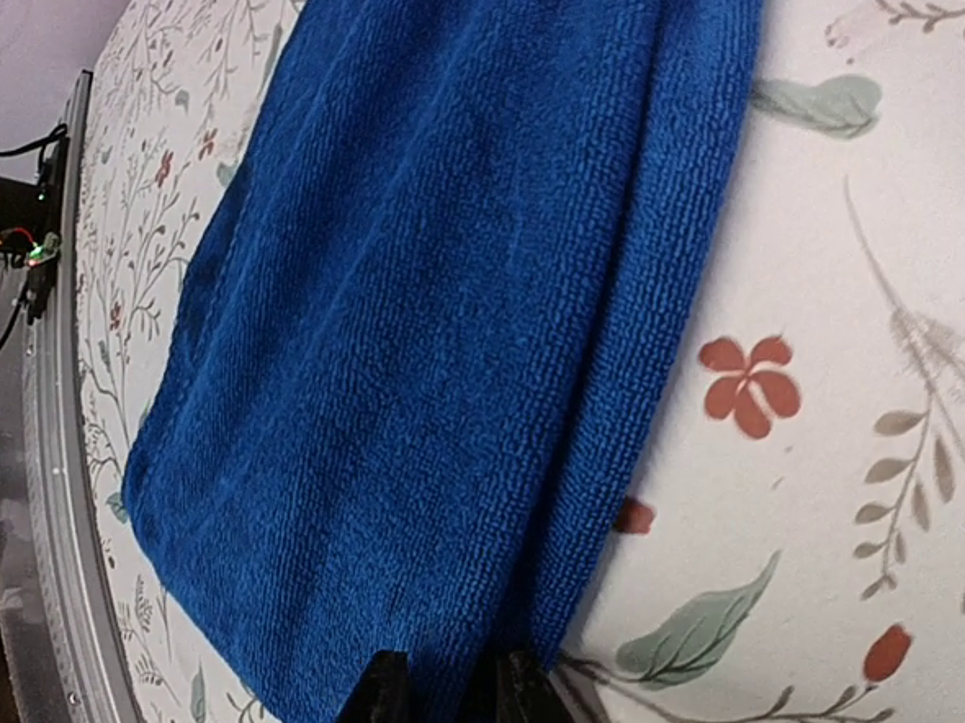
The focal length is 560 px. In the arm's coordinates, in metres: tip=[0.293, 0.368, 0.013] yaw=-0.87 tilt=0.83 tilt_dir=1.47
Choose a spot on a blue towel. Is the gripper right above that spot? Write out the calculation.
Blue towel: at (444, 275)
Where the gripper would land: (451, 670)
Offset right in the picture ≈ -0.001 m
Offset up in the picture ≈ 0.074 m
Picture right, in the arm's axes = (cos(yaw), sin(yaw)) = (cos(-0.87), sin(-0.87)) = (0.645, -0.764)
Picture up, in the arm's axes = (-sin(yaw), cos(yaw)) = (0.764, 0.645)
Move = offset right · picture right + offset up · picture up = -0.001 · (0.645, -0.764) + 0.074 · (0.764, 0.645) = (0.056, 0.048) m
Target = tip + move = (0.293, 0.368) + (0.056, 0.048) = (0.349, 0.416) m
Distance to move = √(0.056² + 0.048²) = 0.074 m
Lined up (within 0.02 m)? 0.074 ≥ 0.02, so no
